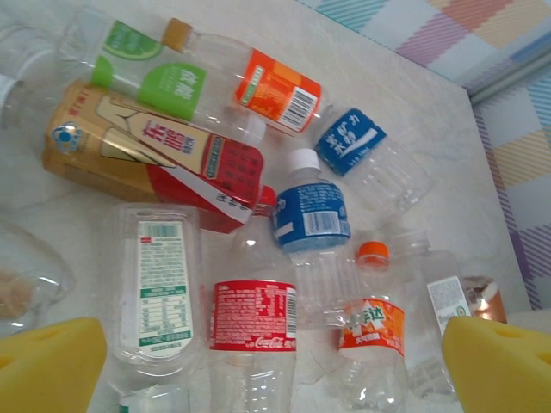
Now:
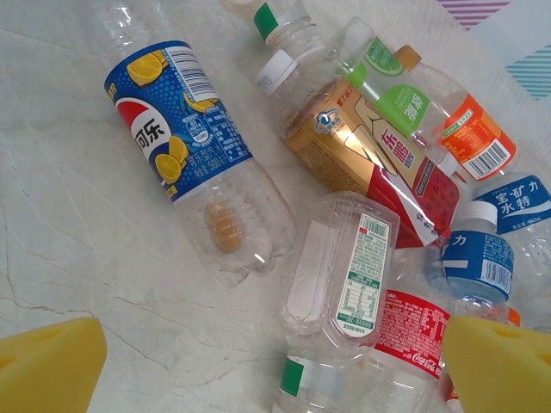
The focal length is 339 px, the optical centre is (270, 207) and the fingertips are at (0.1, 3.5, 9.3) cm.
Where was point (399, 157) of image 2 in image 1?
[174, 145]
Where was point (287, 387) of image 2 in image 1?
out of view
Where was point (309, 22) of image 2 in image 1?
[20, 26]
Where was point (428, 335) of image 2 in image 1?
[266, 314]
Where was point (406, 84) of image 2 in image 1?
[169, 63]
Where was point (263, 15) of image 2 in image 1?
out of view
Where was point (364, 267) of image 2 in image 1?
[159, 277]
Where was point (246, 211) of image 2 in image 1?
out of view
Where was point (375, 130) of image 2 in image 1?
[133, 127]
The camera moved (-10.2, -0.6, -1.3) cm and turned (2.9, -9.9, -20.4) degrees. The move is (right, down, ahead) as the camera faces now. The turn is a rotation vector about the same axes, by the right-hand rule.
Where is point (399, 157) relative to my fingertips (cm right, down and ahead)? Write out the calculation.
Match in image 1: (174, 145)
Lens distortion: small
Without the rotation = (174, 145) rotated by (-2.9, 9.9, 20.4) degrees = (258, 145)
Shift in x = 258 - 399 = -141 px
Pixels from centre = 258 - 270 = -12 px
Depth = (focal length * move right - pixels from centre * move ahead) / shift = (339 * (-10.2) - (-12) * (-1.3)) / (-141) = (-3457.8 - 15.6) / (-141) = -3473.4 / (-141) = 24.6 cm
Right of the camera = (x - centre x) * depth / focal length = (399 - 270) * 24.6 / 339 = 9.4 cm
Down from the camera = (y - centre y) * depth / focal length = (157 - 207) * 24.6 / 339 = -3.6 cm
From the fingertips = (right, down, depth) - fingertips = (9.4, -3.6, 24.6) - (0.1, 3.5, 9.3) = (9.3, -7.1, 15.3) cm
Between the fingers? no
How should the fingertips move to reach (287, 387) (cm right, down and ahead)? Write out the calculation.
Match in image 1: out of view, so can't triangulate
Estimated depth ≈ 21.0 cm
Right of the camera ≈ 1.0 cm
Down from the camera ≈ 11.3 cm
From the fingertips = (right, down, depth) - fingertips = (1.0, 11.3, 21.0) - (0.1, 3.5, 9.3) = (0.9, 7.8, 11.7) cm
Between the fingers? no
